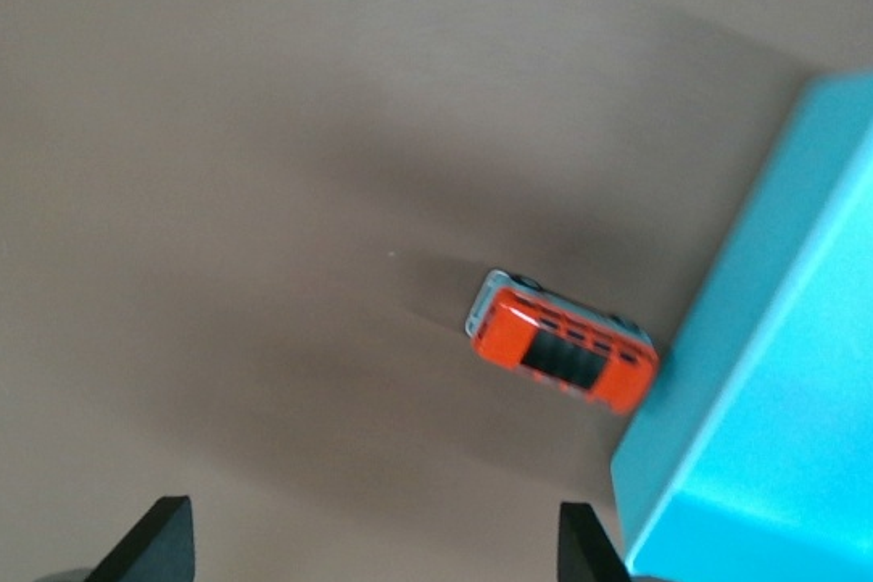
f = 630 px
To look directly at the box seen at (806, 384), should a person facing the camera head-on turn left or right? left
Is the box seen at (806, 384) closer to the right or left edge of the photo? right
